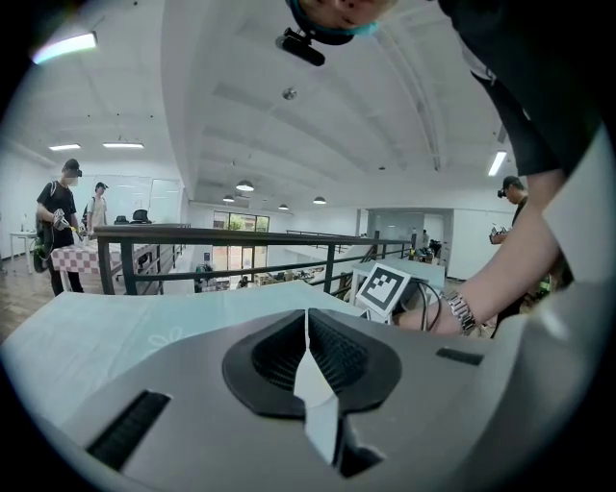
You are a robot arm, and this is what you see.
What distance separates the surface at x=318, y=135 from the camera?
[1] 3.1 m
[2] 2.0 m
1
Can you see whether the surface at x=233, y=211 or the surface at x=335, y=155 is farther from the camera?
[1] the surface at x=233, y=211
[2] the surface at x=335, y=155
1
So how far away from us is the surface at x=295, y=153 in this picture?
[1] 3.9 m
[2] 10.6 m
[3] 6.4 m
1
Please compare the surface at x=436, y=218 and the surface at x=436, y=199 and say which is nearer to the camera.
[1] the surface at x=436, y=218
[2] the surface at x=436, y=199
2
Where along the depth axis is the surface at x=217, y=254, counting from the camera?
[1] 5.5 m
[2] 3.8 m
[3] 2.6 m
1
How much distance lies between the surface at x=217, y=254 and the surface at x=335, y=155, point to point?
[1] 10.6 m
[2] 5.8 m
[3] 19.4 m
2
